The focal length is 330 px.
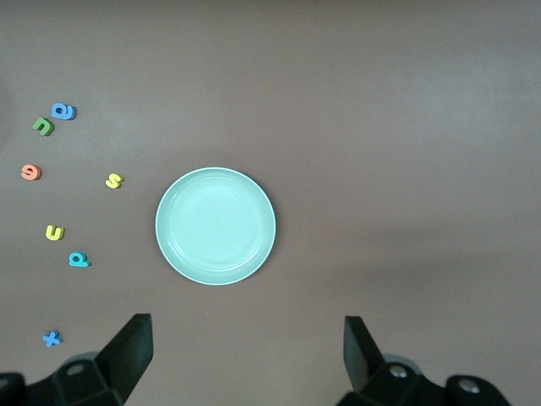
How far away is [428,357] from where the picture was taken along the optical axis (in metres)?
0.605

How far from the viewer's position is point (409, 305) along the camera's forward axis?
1.942ft

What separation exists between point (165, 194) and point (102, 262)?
0.575ft

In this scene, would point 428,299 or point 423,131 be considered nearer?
point 423,131

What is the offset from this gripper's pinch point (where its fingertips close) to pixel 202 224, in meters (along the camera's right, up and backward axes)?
(-0.109, 0.025, -0.397)

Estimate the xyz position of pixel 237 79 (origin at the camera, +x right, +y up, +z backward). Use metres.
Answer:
(-0.059, 0.206, -0.538)

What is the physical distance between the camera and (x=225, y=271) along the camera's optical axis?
1.864ft

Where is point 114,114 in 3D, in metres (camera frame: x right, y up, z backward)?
(-0.263, 0.149, -0.540)

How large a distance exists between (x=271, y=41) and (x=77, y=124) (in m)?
0.351

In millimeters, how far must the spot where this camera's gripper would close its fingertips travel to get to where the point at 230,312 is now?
449

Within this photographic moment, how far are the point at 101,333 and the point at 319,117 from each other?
1.788ft

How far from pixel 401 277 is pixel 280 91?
0.390 m

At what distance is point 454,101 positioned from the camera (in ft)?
1.805

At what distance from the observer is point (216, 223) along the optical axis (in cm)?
56.2

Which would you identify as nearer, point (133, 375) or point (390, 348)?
point (133, 375)

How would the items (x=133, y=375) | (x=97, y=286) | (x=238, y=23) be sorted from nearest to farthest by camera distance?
(x=133, y=375)
(x=238, y=23)
(x=97, y=286)

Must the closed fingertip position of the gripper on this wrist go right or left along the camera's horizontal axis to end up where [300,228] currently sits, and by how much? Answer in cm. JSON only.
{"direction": "right", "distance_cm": 5.9}

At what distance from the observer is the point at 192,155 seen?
0.551m

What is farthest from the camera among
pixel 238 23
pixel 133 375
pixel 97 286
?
pixel 97 286

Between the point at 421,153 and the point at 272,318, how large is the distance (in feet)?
1.280

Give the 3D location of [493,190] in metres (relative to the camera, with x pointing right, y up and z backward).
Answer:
(0.388, 0.024, -0.570)

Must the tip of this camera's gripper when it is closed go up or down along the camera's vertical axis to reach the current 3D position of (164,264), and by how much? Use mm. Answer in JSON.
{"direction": "down", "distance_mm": 46}

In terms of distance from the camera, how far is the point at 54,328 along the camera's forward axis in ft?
1.915

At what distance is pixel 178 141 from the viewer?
1.799 ft

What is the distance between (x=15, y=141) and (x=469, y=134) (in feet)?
2.521

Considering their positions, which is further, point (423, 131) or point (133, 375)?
point (423, 131)

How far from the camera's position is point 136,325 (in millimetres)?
135
